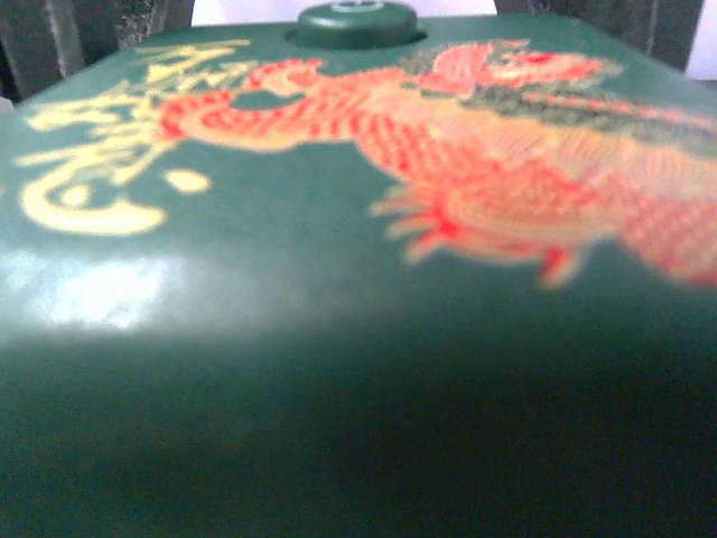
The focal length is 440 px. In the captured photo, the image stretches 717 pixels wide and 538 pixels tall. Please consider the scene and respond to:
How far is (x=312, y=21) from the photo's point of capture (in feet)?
0.147

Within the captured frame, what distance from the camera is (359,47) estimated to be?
45mm

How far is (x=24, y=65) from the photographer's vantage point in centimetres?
4.8

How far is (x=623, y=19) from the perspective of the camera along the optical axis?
5.1 cm
